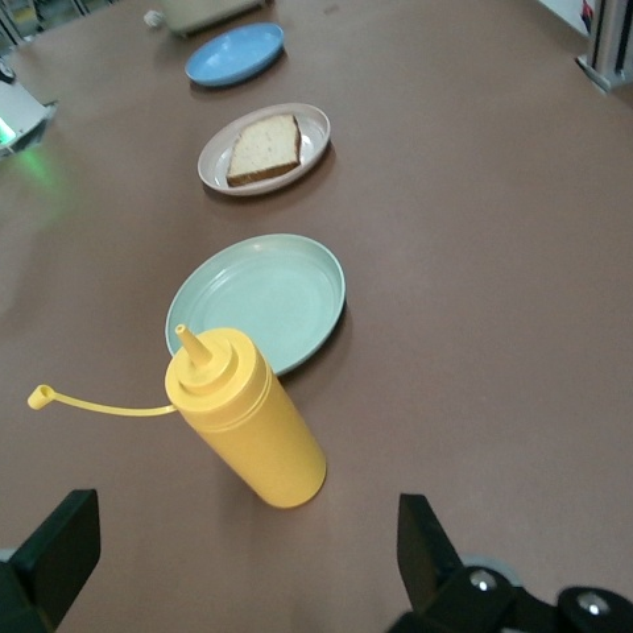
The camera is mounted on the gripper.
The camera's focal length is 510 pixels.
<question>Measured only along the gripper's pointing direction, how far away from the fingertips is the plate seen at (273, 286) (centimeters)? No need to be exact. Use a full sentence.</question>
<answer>The forward offset of the plate seen at (273, 286) from the gripper's fingertips along the gripper's axis is 41 cm.</answer>
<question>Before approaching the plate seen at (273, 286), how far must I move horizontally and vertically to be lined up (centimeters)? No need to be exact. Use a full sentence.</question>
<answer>You point straight at the plate seen at (273, 286) after moving 0 cm right and 5 cm up.</answer>
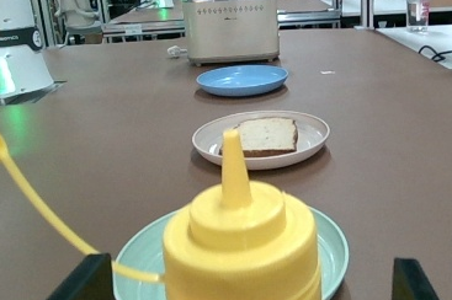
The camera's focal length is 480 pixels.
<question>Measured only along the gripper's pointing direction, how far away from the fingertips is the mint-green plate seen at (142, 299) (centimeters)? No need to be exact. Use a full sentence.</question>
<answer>The forward offset of the mint-green plate from the gripper's fingertips along the gripper's axis is 20 cm.</answer>
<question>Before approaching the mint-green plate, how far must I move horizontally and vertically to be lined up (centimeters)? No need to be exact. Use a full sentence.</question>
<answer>You point straight at the mint-green plate after moving 10 cm left and 12 cm down.</answer>
